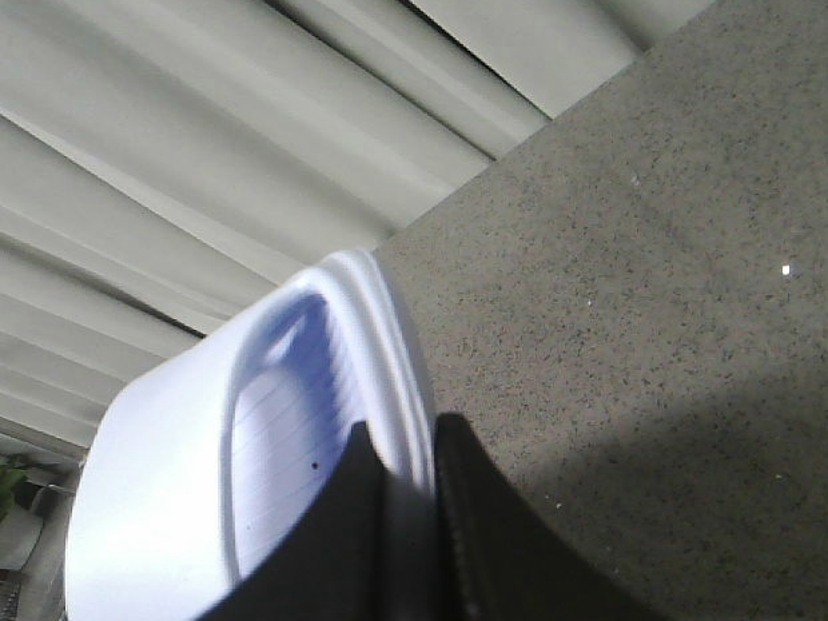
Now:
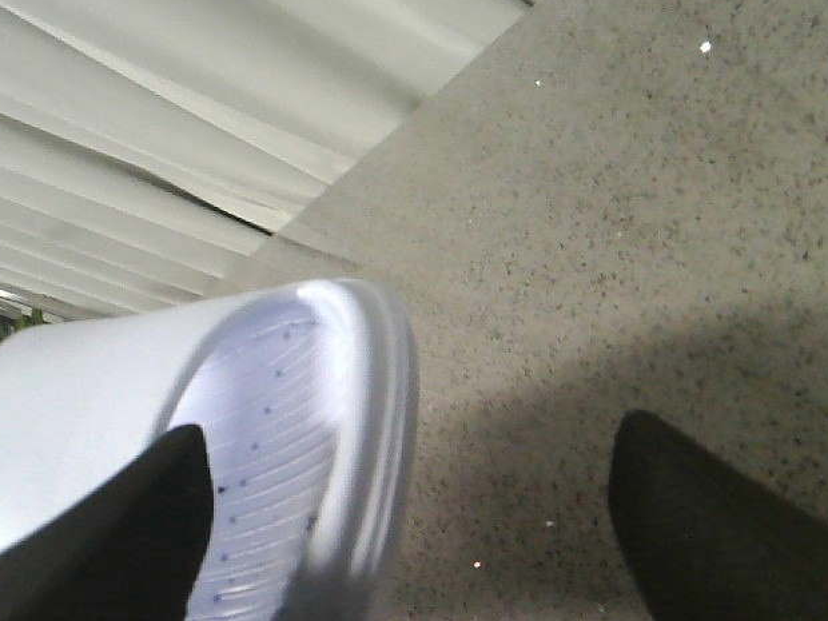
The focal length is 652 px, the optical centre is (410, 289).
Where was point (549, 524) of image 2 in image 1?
[563, 510]
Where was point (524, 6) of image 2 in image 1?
[489, 160]
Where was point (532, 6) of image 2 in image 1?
[495, 160]
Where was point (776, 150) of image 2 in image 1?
[694, 243]
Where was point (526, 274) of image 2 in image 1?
[518, 342]
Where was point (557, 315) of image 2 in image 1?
[549, 366]
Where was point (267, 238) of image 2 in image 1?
hidden
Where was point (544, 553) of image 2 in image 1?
[562, 531]
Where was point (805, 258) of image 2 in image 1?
[722, 303]
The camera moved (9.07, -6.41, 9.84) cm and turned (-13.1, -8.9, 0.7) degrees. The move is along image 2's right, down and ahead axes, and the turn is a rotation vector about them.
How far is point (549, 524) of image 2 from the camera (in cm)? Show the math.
Match in image 1: (563, 510)
Lens distortion: small
Without the rotation = (563, 510) rotated by (13.1, 8.9, -0.7) degrees = (666, 357)
Parallax in y = 357 - 524 = -167 px
Pixels from centre = 357 - 289 = 68 px
Depth = (focal length × move down - pixels from centre × move ahead) / parallax = (652 × (-6.41) - 68 × 9.84) / (-167) = (-4179.32 - 669.12) / (-167) = -4848.44 / (-167) = 29.0 cm
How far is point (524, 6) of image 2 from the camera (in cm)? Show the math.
Match in image 1: (489, 160)
Lens distortion: small
Without the rotation = (489, 160) rotated by (13.1, 8.9, -0.7) degrees = (603, -15)
Parallax in x = 603 - 524 = 79 px
Pixels from centre = 603 - 410 = 193 px
Depth = (focal length × move right - pixels from centre × move ahead) / parallax = (652 × 9.07 - 193 × 9.84) / 79 = (5913.64 - 1899.12) / 79 = 4014.52 / 79 = 50.8 cm
